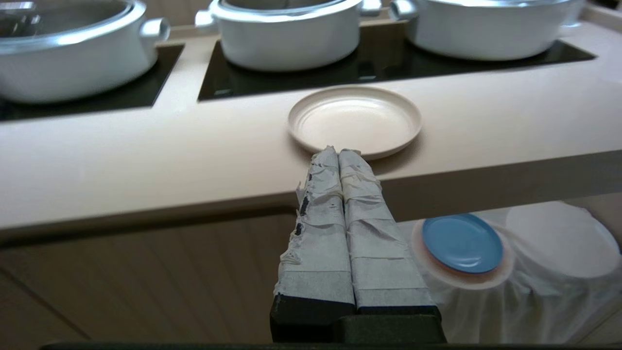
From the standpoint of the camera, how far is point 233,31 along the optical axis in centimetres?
62.7

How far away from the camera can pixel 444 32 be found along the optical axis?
64.3 centimetres

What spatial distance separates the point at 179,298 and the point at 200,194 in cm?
21.9

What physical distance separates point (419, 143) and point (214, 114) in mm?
344

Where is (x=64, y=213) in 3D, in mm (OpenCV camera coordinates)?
(-306, 42, 389)

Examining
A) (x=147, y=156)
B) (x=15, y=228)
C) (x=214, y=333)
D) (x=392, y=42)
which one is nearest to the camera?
(x=15, y=228)

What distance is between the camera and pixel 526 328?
79.3cm

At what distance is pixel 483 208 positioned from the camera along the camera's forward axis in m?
0.467

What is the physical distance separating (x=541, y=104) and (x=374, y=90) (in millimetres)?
278

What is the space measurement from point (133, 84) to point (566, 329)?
120.4cm

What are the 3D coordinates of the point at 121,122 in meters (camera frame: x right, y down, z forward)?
(-0.333, -0.101, 0.552)

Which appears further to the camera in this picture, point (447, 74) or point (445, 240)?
point (445, 240)

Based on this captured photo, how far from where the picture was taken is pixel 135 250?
0.421 m

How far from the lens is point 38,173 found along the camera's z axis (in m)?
0.455

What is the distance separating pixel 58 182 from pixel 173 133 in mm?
169

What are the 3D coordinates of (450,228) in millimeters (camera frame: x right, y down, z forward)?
(375, 132, 847)

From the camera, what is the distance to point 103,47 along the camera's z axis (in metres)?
0.593

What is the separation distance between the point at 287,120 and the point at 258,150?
0.204ft

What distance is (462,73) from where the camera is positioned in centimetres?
62.3

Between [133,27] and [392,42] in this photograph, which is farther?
[392,42]

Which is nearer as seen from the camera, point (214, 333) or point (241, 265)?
point (241, 265)

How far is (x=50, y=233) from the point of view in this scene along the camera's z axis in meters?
0.390

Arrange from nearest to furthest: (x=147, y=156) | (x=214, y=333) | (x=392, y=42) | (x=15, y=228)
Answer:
(x=15, y=228), (x=147, y=156), (x=214, y=333), (x=392, y=42)
